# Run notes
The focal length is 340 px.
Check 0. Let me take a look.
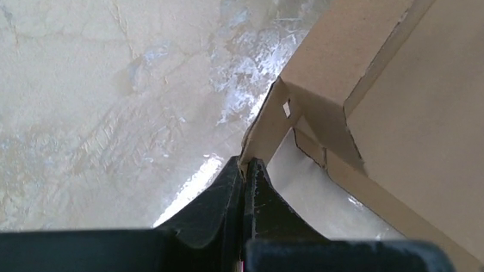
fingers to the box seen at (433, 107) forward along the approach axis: 3.2 inches
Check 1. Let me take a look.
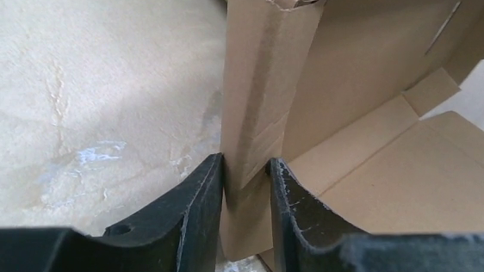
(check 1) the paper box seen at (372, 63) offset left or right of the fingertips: Right by 2.9 inches
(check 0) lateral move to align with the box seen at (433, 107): Right by 5.2 inches
